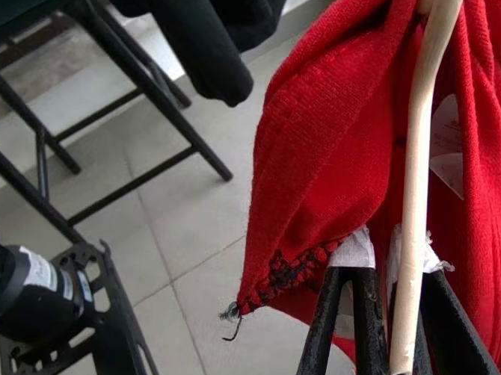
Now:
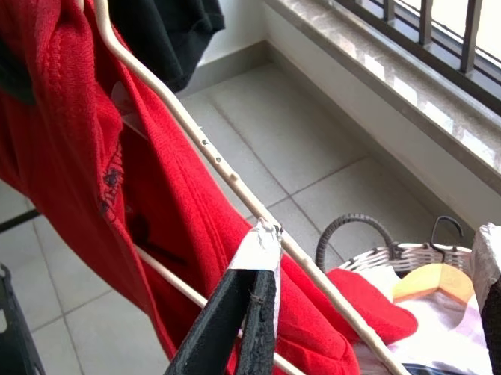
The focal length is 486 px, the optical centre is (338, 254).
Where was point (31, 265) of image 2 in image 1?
[139, 234]
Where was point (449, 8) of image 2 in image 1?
out of view
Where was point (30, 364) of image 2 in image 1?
[133, 343]
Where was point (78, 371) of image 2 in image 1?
[189, 337]
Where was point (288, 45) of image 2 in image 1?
out of view
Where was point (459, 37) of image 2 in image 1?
out of view
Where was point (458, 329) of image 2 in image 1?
out of view
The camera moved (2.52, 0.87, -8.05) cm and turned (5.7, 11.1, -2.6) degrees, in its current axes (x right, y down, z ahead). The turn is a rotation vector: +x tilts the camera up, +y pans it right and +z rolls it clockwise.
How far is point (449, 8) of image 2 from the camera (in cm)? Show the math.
In image 1: out of view, so can't triangulate
Depth ≈ 96.7 cm
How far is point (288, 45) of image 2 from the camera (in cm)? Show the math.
In image 1: out of view, so can't triangulate
Depth ≈ 146.6 cm
